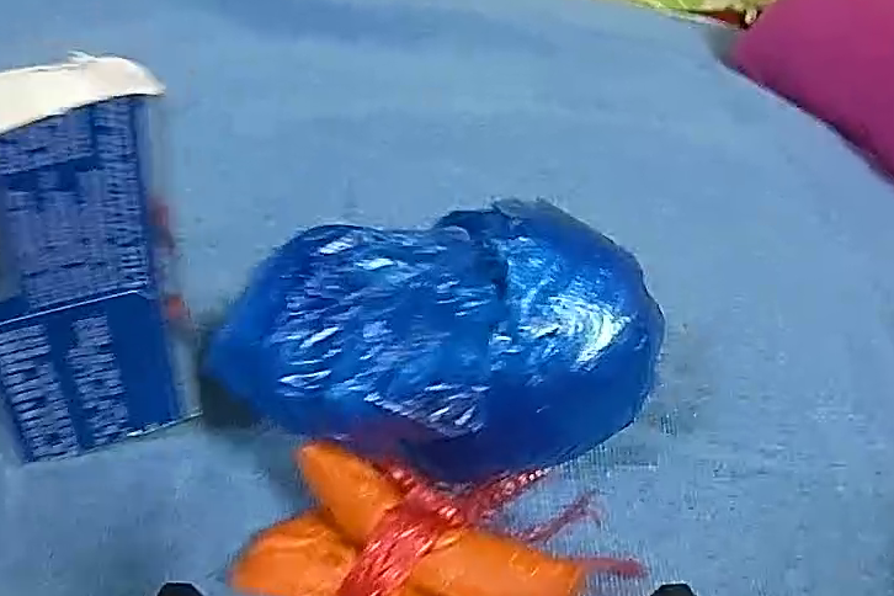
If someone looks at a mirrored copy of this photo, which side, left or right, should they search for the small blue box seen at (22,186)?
right
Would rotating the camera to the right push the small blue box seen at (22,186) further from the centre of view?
yes
